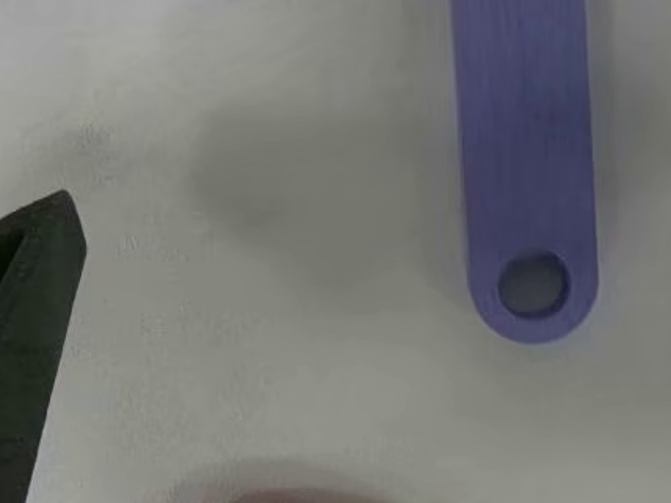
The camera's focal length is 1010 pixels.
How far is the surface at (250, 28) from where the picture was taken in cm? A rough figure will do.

14 centimeters

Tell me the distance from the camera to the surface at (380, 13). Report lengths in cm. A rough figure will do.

14 centimeters

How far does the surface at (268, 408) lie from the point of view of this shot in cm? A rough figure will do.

15 centimeters

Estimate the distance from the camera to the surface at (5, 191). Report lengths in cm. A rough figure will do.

15 centimeters

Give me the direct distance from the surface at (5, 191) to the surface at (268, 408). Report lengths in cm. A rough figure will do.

5 centimeters

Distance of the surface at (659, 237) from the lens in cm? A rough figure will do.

14 centimeters

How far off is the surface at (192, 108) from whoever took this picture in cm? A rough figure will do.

15 centimeters

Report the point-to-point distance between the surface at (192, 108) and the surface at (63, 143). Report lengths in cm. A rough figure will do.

2 centimeters

